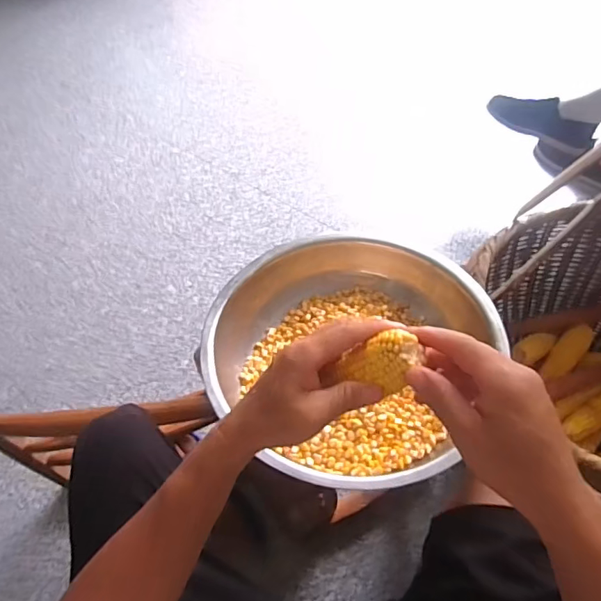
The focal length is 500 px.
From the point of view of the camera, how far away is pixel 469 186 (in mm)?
1348

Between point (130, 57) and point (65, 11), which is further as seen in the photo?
point (65, 11)

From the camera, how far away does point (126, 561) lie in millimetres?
372

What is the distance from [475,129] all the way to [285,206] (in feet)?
1.961

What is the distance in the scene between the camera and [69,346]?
116.0cm

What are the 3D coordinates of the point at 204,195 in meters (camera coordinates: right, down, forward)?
(-0.265, -0.287, 1.377)

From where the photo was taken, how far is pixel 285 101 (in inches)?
61.53

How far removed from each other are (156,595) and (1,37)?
2.381 m

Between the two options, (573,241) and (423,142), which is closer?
(573,241)

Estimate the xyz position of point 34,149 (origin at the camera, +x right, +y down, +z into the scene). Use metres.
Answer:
(-0.815, -0.462, 1.529)

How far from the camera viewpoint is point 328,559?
888 millimetres

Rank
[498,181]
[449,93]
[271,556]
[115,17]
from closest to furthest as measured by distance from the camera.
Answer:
[271,556] → [498,181] → [449,93] → [115,17]

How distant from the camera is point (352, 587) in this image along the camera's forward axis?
86.5cm

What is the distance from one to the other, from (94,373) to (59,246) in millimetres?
402

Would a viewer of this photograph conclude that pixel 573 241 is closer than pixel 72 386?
Yes

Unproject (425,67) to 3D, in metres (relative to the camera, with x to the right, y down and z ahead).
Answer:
(0.397, -0.742, 1.616)

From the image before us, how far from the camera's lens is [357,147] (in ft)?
4.705

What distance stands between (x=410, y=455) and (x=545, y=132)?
0.851 meters

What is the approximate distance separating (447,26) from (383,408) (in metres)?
1.548

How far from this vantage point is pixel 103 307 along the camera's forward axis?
47.79 inches

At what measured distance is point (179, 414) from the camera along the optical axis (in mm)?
685

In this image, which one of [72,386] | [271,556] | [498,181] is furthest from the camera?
[498,181]

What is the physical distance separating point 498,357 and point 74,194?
1355 millimetres
